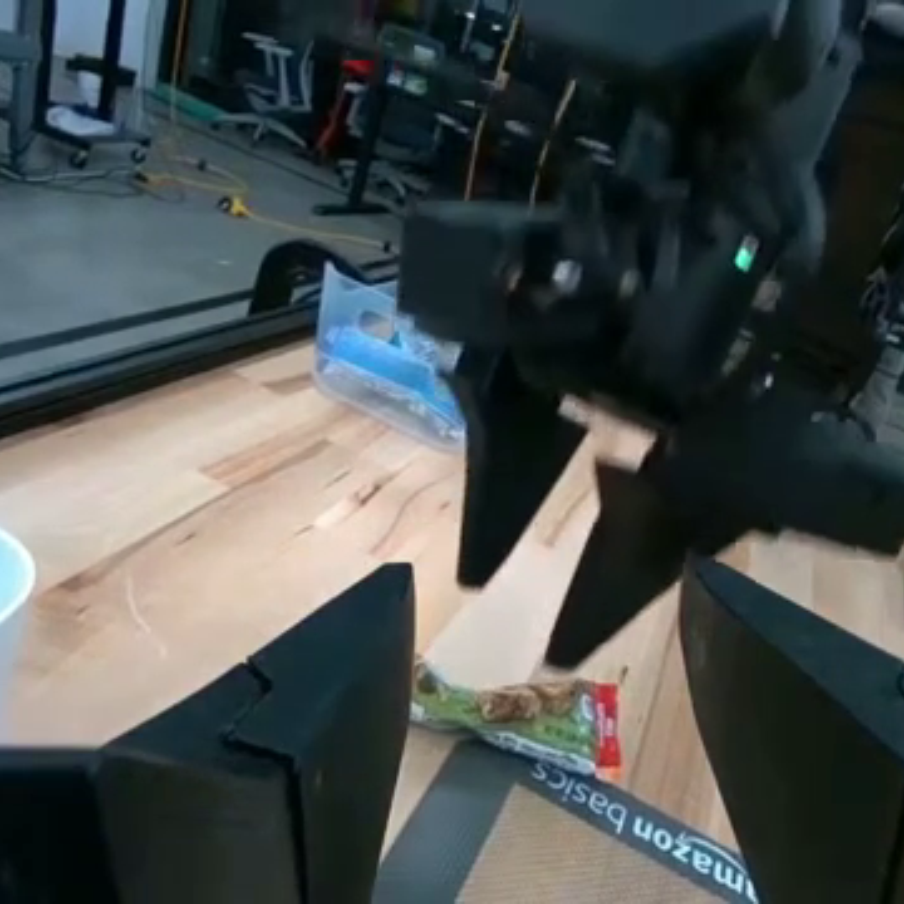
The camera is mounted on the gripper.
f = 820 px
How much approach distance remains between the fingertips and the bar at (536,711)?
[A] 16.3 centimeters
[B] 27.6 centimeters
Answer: [A] 16.3 centimeters
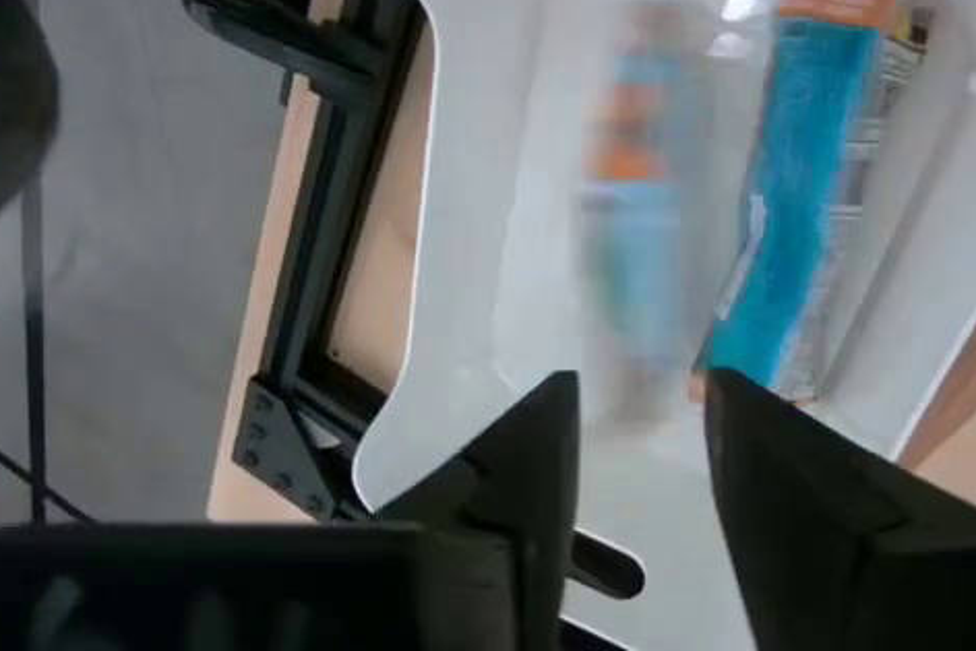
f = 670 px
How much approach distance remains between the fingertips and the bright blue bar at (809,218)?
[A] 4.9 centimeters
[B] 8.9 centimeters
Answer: [B] 8.9 centimeters
